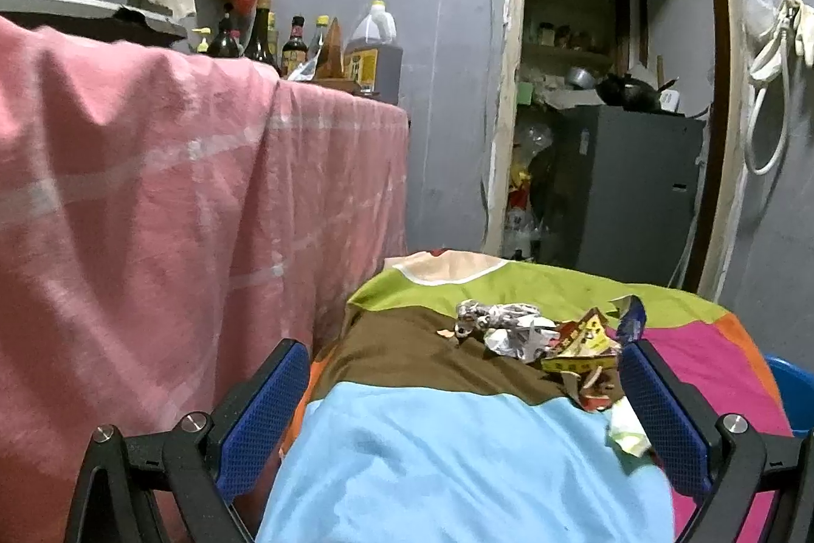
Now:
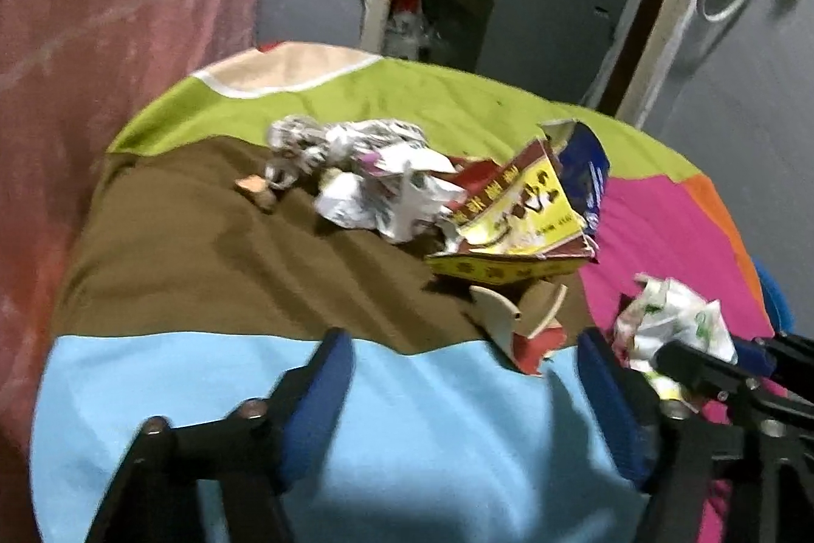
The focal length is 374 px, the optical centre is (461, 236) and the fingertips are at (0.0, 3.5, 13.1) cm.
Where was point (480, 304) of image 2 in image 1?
[565, 381]
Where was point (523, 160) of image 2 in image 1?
[587, 318]
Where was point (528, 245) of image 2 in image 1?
[587, 353]
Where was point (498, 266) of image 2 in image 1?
[573, 363]
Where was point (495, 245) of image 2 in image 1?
[572, 355]
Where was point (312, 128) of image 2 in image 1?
[481, 306]
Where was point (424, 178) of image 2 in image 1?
[540, 329]
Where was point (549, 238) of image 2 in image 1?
[596, 349]
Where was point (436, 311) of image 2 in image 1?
[545, 387]
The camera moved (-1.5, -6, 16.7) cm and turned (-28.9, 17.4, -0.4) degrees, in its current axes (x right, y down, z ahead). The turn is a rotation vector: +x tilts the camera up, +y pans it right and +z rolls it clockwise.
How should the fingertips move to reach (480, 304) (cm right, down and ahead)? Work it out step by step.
Same point in image 1: (565, 381)
Lens distortion: too large to triangulate
Depth by eye ~ 13.5 cm
Right of the camera = (x - centre x) * depth / focal length = (480 - 461) * 13.5 / 374 = 0.7 cm
Down from the camera = (y - centre y) * depth / focal length = (304 - 236) * 13.5 / 374 = 2.5 cm
Offset = (right, down, depth) - fingertips = (0.7, 2.5, 13.5) - (0.0, 3.5, 13.1) = (0.7, -1.0, 0.4) cm
Would the fingertips close on that exact spot? maybe
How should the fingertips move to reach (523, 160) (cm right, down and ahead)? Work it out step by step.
Same point in image 1: (587, 318)
Lens distortion: too large to triangulate
Depth by eye ~ 14.9 cm
Right of the camera = (x - centre x) * depth / focal length = (523 - 461) * 14.9 / 374 = 2.5 cm
Down from the camera = (y - centre y) * depth / focal length = (160 - 236) * 14.9 / 374 = -3.0 cm
Offset = (right, down, depth) - fingertips = (2.5, -3.0, 14.9) - (0.0, 3.5, 13.1) = (2.5, -6.5, 1.8) cm
Would the fingertips close on that exact spot? no
